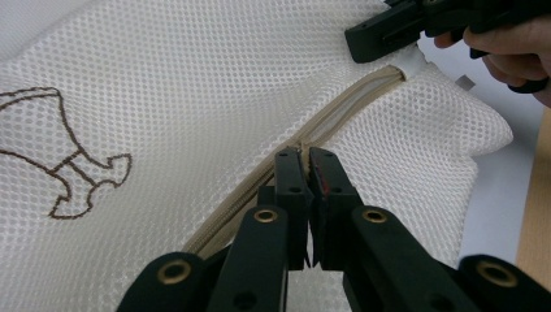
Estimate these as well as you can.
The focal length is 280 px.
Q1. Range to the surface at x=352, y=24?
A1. 17.8 cm, roughly.

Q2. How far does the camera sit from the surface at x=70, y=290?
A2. The camera is 10.7 cm from the surface at x=70, y=290.

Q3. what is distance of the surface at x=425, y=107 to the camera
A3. About 16.8 cm.

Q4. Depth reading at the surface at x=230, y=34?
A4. Somewhere near 18.8 cm.

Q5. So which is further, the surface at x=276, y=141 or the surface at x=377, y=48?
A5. Probably the surface at x=377, y=48.

